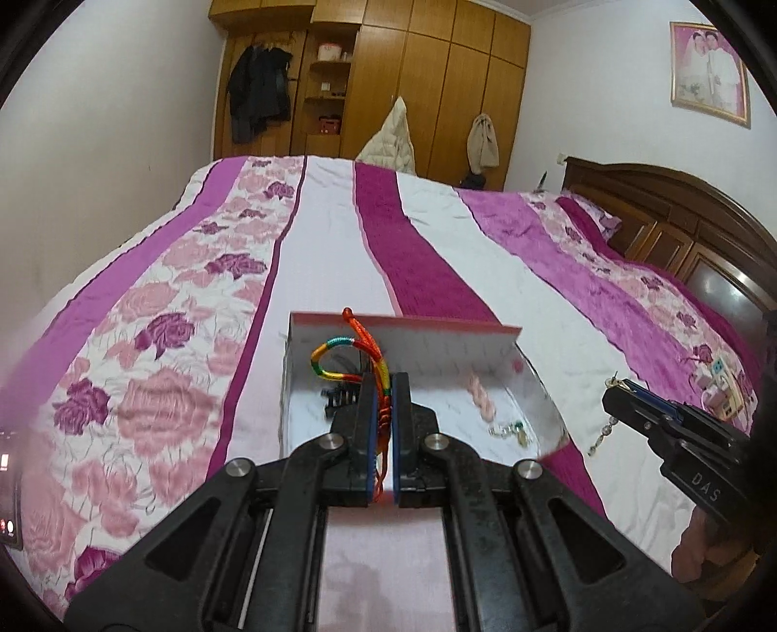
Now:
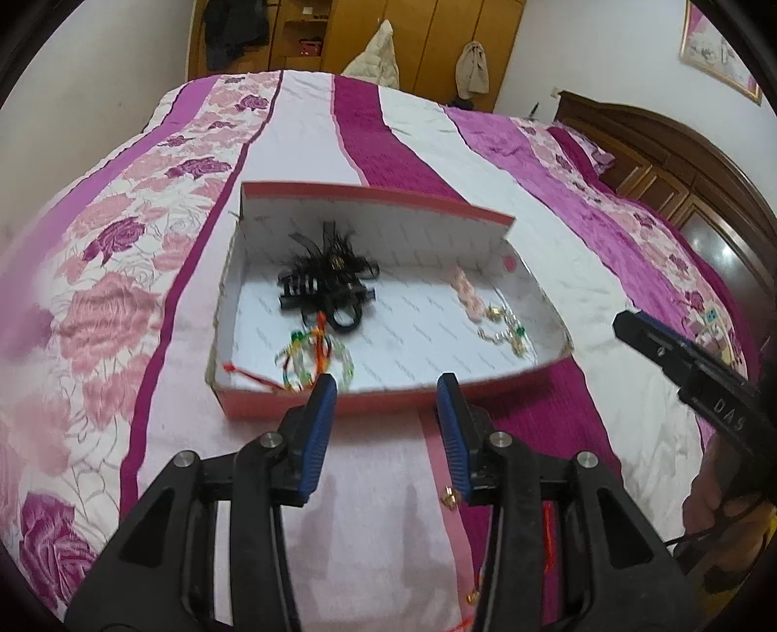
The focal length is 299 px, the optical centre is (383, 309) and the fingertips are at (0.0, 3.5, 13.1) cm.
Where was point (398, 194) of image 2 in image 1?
[423, 321]
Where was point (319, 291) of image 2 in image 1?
[359, 405]
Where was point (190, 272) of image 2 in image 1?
[243, 378]
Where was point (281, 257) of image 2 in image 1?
[323, 371]
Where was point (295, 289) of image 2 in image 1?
[337, 401]
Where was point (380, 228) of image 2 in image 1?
[406, 343]
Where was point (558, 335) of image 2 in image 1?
[557, 428]
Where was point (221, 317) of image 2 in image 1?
[282, 430]
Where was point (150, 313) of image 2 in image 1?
[209, 412]
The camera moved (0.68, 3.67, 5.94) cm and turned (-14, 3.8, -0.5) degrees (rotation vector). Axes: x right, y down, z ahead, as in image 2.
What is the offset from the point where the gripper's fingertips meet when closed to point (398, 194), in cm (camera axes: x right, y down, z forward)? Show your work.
In image 1: (423, 321)
Lens distortion: too large to triangulate
Estimated depth ≈ 25.0 cm
Right of the camera ≈ 1.4 cm
Down from the camera ≈ -10.1 cm
Offset = (right, down, depth) - fingertips = (1.4, -10.1, 25.0) - (0.0, 3.5, 13.1) = (1.4, -13.6, 11.9) cm
Would closing now pinch that exact spot? no
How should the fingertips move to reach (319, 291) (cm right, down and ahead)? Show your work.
In image 1: (359, 405)
Lens distortion: too large to triangulate
Estimated depth ≈ 22.9 cm
Right of the camera = (x - centre x) * depth / focal length = (319 - 383) * 22.9 / 299 = -4.9 cm
Down from the camera = (y - centre y) * depth / focal length = (291 - 309) * 22.9 / 299 = -1.4 cm
Offset = (right, down, depth) - fingertips = (-4.9, -1.4, 22.9) - (0.0, 3.5, 13.1) = (-4.9, -4.9, 9.8) cm
Would closing now pinch that exact spot? no
